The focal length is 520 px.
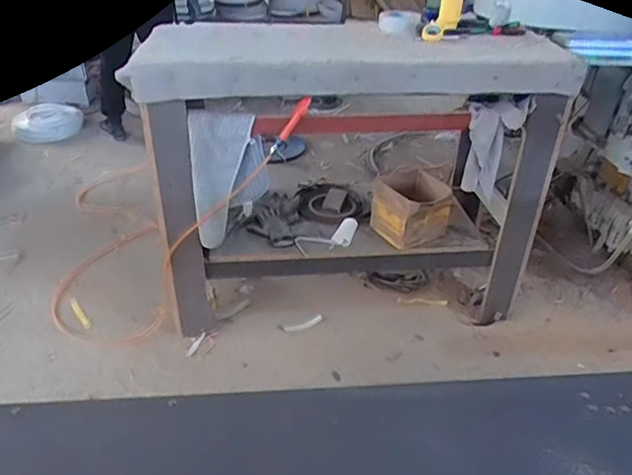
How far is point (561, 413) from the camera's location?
742 millimetres

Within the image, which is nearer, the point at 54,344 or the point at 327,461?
the point at 327,461

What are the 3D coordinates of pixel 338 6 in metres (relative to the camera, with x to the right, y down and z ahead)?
(0.114, -1.146, 2.592)

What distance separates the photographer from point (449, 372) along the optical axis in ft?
5.343

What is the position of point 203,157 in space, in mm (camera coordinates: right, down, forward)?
(-296, -210, 1375)

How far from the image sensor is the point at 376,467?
64.8 centimetres

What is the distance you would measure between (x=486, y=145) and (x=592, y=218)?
0.762 m

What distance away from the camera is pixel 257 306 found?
186.3cm

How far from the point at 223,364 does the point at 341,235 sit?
542 mm

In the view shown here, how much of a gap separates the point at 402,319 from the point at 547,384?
37.64 inches

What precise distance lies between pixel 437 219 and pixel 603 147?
0.489m

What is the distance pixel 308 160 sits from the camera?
2.489 metres

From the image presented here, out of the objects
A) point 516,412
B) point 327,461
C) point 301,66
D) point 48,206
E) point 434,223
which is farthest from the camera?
point 48,206

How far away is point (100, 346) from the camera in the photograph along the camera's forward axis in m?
1.667

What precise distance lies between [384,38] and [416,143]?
116.8 cm

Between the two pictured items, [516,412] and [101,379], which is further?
[101,379]

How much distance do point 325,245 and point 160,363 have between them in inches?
24.24

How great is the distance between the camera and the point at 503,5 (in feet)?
4.284

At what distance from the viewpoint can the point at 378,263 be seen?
75.86 inches

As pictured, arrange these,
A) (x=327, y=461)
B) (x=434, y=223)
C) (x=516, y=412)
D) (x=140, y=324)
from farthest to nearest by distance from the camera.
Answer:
(x=140, y=324) → (x=434, y=223) → (x=516, y=412) → (x=327, y=461)

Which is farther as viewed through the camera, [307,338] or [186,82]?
[307,338]

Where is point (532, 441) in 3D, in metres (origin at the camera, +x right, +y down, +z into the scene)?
(0.285, 0.270, 0.691)

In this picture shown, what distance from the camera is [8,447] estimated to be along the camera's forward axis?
643 mm
